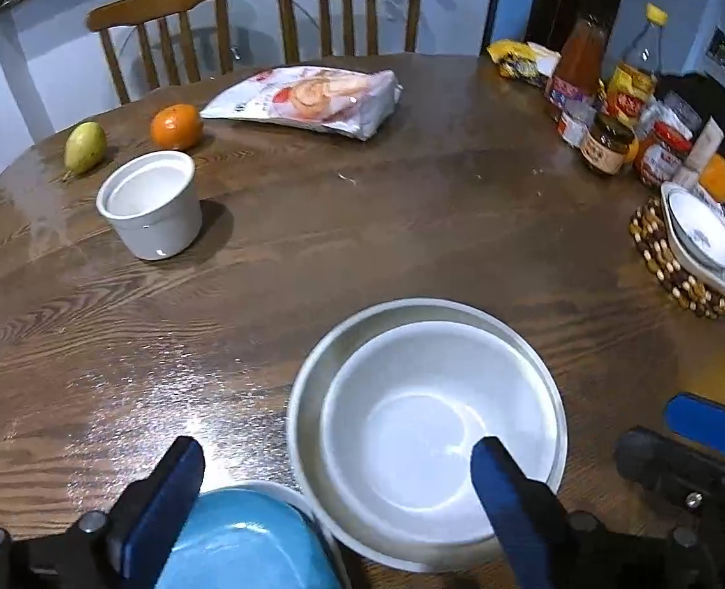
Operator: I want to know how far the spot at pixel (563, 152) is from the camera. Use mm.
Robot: 450 mm
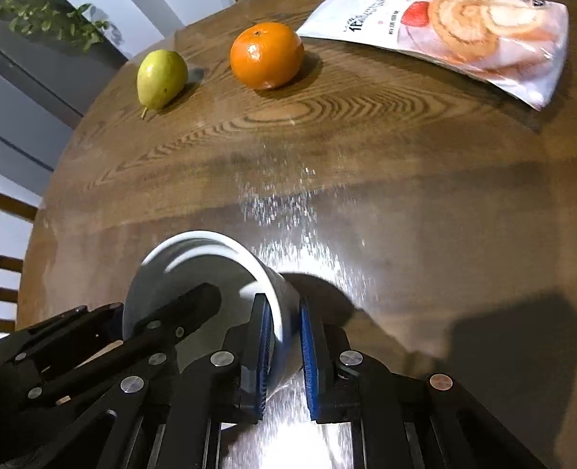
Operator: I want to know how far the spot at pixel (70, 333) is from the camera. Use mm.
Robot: 111 mm
